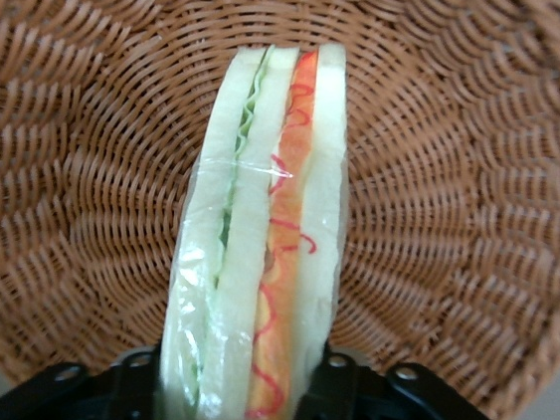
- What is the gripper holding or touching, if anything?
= A sandwich in clear plastic wrap
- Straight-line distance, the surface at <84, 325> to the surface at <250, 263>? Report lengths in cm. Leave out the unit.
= 14.5
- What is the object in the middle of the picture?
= A wrapped sandwich
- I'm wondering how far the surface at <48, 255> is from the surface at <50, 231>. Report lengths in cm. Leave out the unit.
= 1.3
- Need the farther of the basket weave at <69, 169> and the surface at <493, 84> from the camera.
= basket weave at <69, 169>
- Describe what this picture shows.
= A black gripper is at a sandwich in clear plastic wrap, with a brown woven basket behind it.
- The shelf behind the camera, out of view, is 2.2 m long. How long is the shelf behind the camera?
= 2.2 m
